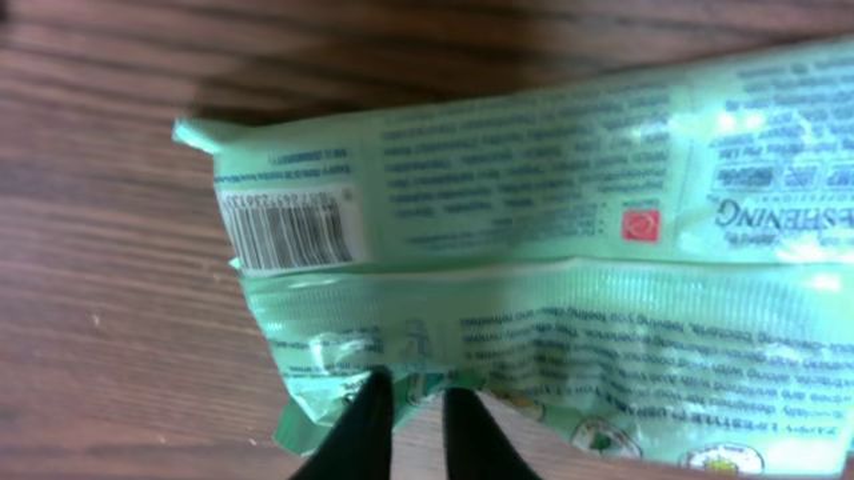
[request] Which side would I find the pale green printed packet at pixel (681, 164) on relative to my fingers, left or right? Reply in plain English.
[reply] Horizontally, the pale green printed packet at pixel (681, 164) is offset from the gripper to the right.
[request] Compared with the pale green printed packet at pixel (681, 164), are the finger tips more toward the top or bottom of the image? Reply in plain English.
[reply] The finger tips are nearer the bottom of the image than the pale green printed packet at pixel (681, 164).
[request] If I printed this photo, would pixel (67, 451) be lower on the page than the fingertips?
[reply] Yes.
